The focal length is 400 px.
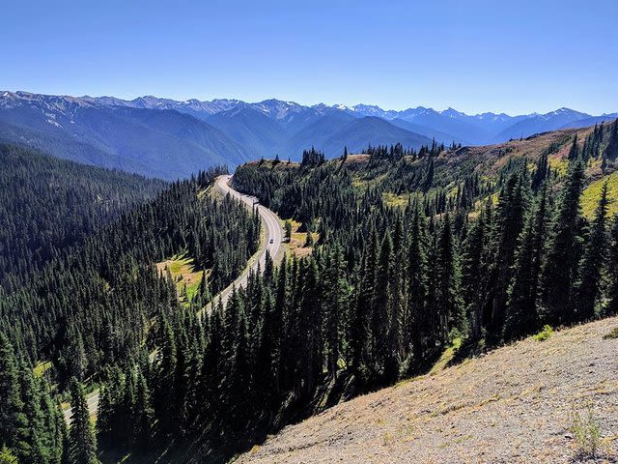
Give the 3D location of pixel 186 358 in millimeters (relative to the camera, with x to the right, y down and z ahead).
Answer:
(-19649, 20335, 64220)

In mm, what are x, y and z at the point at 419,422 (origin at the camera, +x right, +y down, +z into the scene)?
(7348, 12694, 26470)

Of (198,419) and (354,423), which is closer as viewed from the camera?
(354,423)

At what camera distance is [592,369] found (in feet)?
72.5

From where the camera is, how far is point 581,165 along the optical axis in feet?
140

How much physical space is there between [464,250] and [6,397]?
3102 inches

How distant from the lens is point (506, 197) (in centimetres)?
4785

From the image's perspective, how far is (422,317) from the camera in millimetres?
50829

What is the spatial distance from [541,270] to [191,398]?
53.0 metres

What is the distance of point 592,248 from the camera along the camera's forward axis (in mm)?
39864

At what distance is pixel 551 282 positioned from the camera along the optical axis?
42.4 m

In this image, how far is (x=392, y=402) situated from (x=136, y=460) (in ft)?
171

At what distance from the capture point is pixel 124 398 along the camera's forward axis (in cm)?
7275

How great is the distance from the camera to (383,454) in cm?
2399

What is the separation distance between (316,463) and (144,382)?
49.7m

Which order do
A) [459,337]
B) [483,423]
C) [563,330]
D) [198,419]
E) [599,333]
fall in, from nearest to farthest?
[483,423] → [599,333] → [563,330] → [459,337] → [198,419]

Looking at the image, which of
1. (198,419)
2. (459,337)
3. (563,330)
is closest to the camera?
(563,330)

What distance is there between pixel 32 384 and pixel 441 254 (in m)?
73.9

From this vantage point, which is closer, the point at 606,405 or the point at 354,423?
the point at 606,405

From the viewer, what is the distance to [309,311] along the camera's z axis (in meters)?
49.8

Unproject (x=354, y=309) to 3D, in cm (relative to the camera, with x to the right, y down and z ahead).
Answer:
(623, 1059, 5407)

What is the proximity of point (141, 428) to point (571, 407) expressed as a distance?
69.1m

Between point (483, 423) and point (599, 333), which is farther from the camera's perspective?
point (599, 333)
